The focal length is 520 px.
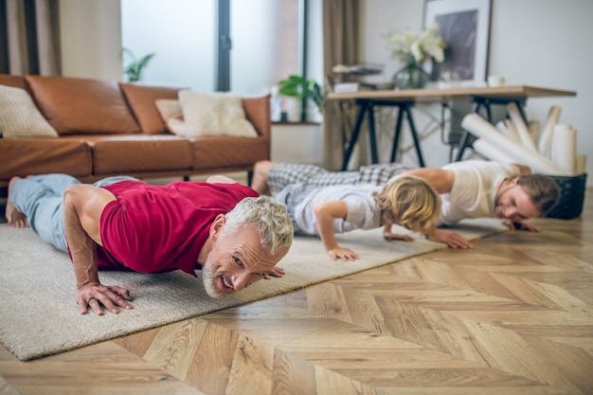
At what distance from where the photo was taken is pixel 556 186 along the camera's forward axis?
239cm

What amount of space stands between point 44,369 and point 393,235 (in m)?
1.70

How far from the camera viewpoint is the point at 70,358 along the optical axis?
3.79 ft

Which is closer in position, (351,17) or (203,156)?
(203,156)

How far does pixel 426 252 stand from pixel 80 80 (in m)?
2.78

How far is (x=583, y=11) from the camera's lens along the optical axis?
4535 mm

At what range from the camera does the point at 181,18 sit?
5.00 meters

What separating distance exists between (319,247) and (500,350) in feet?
3.63

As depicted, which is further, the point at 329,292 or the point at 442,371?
the point at 329,292

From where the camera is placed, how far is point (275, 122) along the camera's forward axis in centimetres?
564

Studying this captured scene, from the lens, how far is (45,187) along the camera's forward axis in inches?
91.4

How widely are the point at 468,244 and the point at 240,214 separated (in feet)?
4.64

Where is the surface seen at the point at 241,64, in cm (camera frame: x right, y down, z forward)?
(-59, -141, 554)

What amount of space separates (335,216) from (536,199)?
938 millimetres

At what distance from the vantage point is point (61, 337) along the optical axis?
1.24 m

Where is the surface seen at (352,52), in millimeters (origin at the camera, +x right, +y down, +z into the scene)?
(663, -1705, 6113)

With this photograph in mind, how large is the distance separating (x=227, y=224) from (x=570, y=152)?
2.58 metres

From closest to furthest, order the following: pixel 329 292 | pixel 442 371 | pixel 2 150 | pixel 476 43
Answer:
pixel 442 371 → pixel 329 292 → pixel 2 150 → pixel 476 43

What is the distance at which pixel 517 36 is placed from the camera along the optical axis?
496 cm

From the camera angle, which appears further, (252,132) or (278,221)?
(252,132)

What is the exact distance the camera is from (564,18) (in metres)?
4.64

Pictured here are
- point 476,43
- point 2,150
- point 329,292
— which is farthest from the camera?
point 476,43

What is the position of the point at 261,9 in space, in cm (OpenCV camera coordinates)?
(-38, -204, 566)
